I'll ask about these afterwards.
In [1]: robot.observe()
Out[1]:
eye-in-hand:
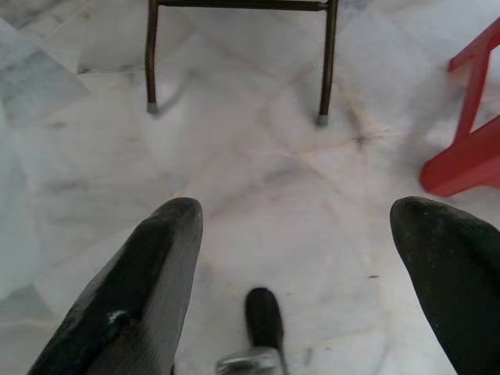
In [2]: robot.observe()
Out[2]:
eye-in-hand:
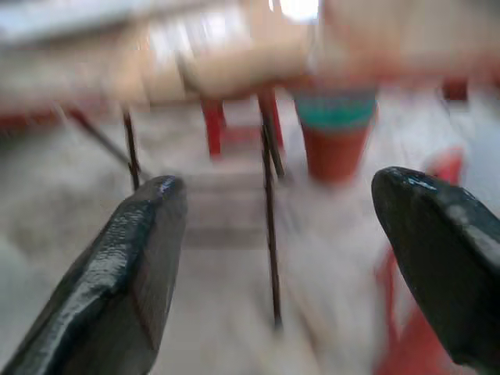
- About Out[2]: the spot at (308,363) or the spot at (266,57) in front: spot at (266,57)
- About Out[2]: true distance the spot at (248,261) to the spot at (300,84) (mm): 785
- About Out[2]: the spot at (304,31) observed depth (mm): 269
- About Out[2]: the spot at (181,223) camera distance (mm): 94
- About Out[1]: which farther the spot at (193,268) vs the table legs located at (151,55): table legs located at (151,55)
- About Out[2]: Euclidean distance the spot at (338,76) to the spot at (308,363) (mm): 752
